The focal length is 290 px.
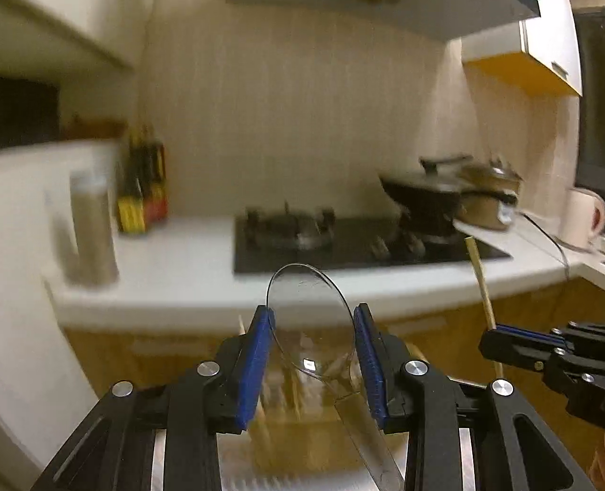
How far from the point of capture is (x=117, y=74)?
658 millimetres

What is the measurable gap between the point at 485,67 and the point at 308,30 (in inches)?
29.50

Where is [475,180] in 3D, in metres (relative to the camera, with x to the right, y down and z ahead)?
(0.647, -0.245, 0.931)

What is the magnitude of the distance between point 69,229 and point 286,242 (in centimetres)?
48.8

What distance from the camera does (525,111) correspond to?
1007 mm

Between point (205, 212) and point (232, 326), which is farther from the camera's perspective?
point (205, 212)

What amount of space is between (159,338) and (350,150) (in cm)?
82.8

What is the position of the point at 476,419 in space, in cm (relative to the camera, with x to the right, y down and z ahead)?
(4.8, 4.9, 5.9)

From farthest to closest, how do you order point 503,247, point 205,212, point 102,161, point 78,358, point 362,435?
point 205,212 → point 503,247 → point 102,161 → point 78,358 → point 362,435

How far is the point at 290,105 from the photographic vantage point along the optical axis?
864mm

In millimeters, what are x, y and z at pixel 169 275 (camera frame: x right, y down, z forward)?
(-242, 55, 488)

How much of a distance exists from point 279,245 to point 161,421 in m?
0.613

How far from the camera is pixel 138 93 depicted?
727mm

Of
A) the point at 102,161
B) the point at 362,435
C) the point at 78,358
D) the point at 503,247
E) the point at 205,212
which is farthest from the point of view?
the point at 205,212

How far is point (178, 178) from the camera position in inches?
34.00

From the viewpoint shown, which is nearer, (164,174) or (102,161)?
(102,161)

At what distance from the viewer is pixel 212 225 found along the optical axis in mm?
804

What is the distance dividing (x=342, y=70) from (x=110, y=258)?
2.879 ft

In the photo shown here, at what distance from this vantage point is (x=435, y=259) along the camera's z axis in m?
0.667

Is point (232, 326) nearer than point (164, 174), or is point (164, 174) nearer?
point (232, 326)

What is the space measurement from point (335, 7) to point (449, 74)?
0.526 m

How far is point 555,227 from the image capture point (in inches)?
36.49

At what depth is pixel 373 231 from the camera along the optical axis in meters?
0.835
